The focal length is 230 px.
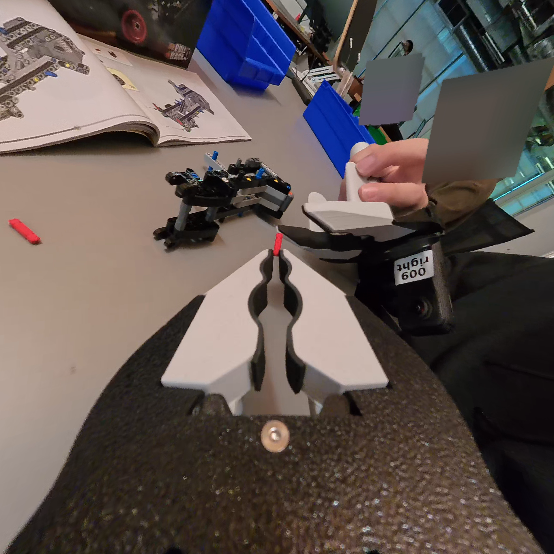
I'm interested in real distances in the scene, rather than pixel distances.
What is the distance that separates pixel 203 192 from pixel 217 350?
131 mm

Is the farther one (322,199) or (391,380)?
(322,199)

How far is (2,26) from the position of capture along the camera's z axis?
0.163 metres

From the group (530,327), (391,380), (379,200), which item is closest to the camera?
(391,380)

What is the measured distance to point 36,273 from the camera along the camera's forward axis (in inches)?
4.93

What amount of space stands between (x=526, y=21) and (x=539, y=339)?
5.947 meters

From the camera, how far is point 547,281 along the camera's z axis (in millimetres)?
266

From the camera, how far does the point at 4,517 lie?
0.086m

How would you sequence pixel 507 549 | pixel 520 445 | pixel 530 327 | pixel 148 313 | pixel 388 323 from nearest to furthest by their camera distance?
1. pixel 507 549
2. pixel 148 313
3. pixel 520 445
4. pixel 530 327
5. pixel 388 323

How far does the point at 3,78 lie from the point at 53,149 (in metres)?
0.048

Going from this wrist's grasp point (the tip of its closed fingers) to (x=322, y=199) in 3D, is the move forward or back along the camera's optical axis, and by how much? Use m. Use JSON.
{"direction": "forward", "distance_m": 0.065}

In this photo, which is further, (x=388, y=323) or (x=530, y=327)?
(x=388, y=323)

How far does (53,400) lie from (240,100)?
0.510 m

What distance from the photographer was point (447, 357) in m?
0.269

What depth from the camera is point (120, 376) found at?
2.59 inches

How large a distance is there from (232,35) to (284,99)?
0.317 m

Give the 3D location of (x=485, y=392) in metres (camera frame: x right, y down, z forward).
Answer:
(0.206, 0.114, 0.230)

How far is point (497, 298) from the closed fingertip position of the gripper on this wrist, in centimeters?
31.3

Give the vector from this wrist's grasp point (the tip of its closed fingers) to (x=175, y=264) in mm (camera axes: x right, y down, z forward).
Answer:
(-79, 5, 30)

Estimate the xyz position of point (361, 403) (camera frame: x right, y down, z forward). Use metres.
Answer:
(0.022, 0.033, 0.060)

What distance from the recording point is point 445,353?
27.3 centimetres

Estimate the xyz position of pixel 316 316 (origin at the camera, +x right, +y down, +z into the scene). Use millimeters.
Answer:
(15, 15, 86)

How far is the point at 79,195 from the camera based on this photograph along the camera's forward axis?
0.160m

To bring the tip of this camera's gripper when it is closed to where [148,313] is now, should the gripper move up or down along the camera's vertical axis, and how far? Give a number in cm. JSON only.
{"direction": "down", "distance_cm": 3.8}

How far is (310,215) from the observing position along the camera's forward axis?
14.4 centimetres

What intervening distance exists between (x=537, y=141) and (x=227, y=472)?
6832 mm
